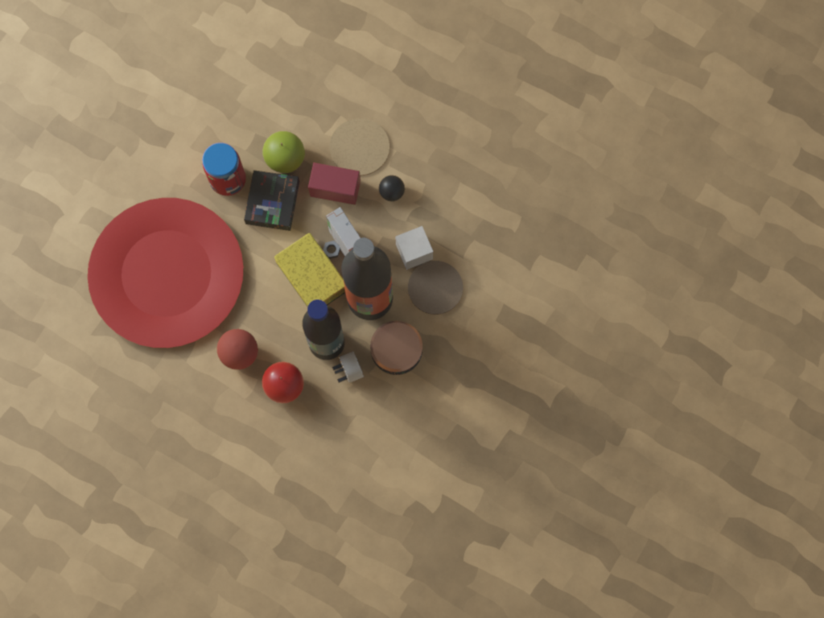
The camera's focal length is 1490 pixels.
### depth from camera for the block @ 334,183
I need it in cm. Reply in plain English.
Along the camera's viewing axis, the block @ 334,183 is 246 centimetres out.

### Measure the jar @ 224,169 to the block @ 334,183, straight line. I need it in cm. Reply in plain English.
The straight-line distance between the jar @ 224,169 and the block @ 334,183 is 18 centimetres.

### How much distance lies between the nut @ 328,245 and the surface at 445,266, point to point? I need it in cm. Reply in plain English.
In the real scene, the nut @ 328,245 and the surface at 445,266 are separated by 20 centimetres, point to point.

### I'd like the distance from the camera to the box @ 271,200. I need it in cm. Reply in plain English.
Judging by eye, the box @ 271,200 is 248 centimetres from the camera.

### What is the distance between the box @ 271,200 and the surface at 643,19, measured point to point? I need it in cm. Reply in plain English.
The distance separating the box @ 271,200 and the surface at 643,19 is roughly 72 centimetres.

